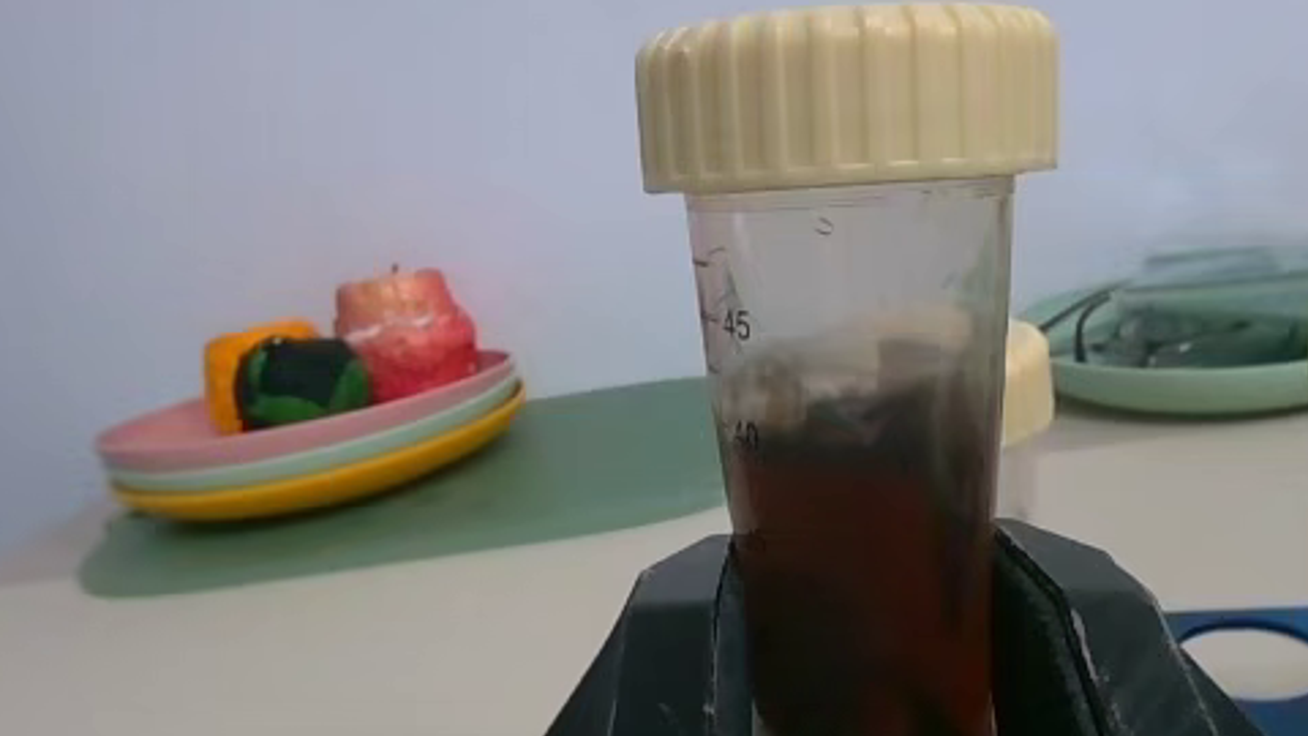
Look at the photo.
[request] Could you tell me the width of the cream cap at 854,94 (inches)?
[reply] 0.5 in.
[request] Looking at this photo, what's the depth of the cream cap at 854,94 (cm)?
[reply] 7.4 cm.
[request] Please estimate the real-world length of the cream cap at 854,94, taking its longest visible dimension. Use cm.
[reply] 3.1 cm.
